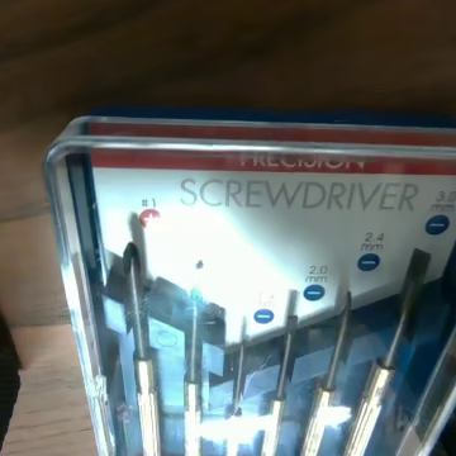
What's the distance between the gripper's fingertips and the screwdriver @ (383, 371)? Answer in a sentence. The distance separating the screwdriver @ (383, 371) from the fingertips is 3.9 cm.
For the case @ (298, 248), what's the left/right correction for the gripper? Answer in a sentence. Measured sideways from the fingers, the position of the case @ (298, 248) is 1.7 cm right.
